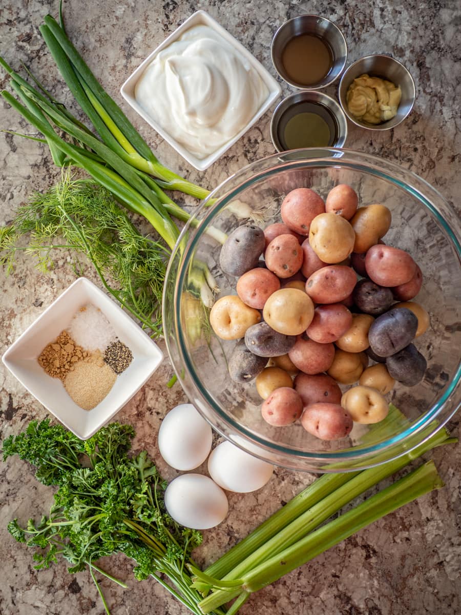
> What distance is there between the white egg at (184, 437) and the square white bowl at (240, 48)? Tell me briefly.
Just about 32.9 cm.
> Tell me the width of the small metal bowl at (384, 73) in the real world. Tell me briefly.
Something like 6.3 cm.
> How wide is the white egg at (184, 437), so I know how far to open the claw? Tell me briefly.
Something like 4.5 cm.
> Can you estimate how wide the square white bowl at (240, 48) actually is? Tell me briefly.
Maybe 10.1 cm.
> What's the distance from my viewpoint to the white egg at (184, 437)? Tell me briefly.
Looks like 58.3 cm.
